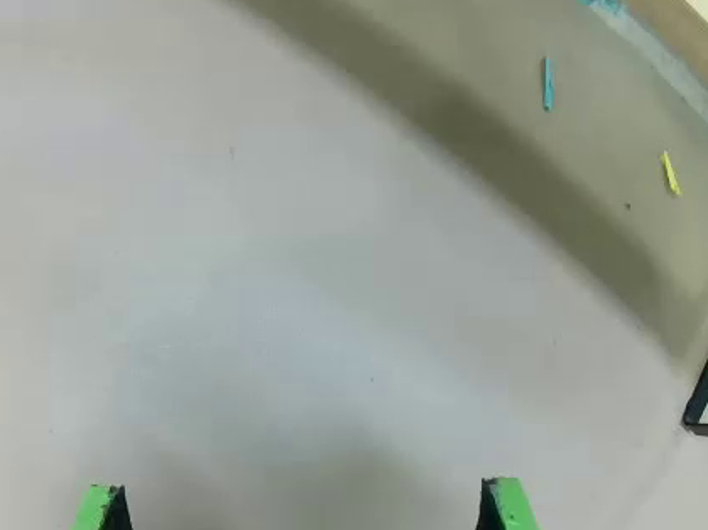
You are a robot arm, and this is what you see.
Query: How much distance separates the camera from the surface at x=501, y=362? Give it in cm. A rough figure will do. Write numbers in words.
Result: twenty-six centimetres
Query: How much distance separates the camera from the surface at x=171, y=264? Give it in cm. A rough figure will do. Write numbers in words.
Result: twenty-four centimetres
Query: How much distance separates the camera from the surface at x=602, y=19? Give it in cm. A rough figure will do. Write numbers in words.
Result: thirty-two centimetres
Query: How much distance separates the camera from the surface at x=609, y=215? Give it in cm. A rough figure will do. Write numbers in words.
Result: twenty-nine centimetres
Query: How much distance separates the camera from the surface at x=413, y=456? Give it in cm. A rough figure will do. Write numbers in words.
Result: twenty-five centimetres
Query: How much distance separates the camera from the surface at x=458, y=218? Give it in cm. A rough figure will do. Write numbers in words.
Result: twenty-seven centimetres
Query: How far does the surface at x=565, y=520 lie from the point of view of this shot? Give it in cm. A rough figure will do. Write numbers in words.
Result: twenty-six centimetres
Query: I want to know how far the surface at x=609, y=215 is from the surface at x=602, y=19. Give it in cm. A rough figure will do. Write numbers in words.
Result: twelve centimetres
